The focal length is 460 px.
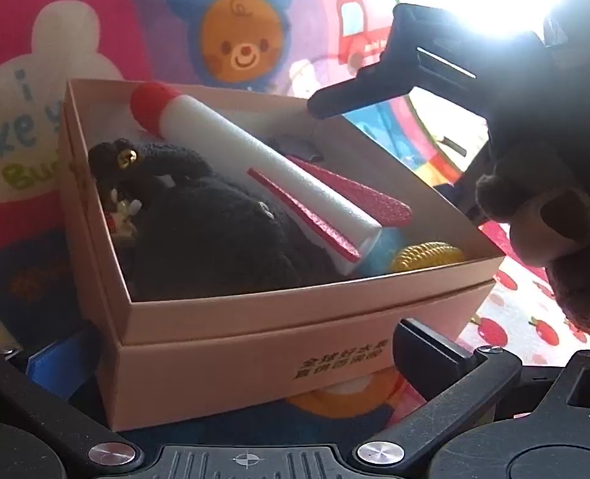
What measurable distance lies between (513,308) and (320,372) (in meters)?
0.209

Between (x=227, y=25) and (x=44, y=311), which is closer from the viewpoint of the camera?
(x=44, y=311)

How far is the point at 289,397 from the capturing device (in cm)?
19.3

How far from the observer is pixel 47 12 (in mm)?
251

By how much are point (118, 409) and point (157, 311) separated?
0.159 feet

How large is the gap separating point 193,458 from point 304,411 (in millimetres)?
136

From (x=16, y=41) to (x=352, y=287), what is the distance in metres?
0.265

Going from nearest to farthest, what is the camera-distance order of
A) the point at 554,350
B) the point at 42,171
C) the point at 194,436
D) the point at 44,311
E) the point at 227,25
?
1. the point at 194,436
2. the point at 44,311
3. the point at 42,171
4. the point at 554,350
5. the point at 227,25

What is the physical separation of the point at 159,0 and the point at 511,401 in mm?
338

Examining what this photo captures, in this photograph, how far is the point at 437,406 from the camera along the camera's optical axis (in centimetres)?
7.9

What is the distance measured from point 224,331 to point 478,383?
0.266 ft

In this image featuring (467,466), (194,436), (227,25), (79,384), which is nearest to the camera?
(467,466)

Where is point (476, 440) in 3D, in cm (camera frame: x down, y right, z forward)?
(3.3, 3.0, 6.5)

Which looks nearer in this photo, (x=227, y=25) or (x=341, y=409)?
(x=341, y=409)

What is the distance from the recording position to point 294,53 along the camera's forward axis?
15.78 inches

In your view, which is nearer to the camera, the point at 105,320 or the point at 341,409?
the point at 105,320

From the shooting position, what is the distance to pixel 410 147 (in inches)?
20.76

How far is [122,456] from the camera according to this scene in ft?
0.202

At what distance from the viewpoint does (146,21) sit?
29.8 centimetres

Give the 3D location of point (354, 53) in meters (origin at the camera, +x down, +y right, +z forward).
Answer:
(-0.199, 0.067, 0.463)

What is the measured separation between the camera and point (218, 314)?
0.134 meters

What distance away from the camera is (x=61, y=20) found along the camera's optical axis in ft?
0.847

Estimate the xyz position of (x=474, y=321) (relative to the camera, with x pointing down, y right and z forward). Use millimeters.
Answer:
(56, 122, 290)
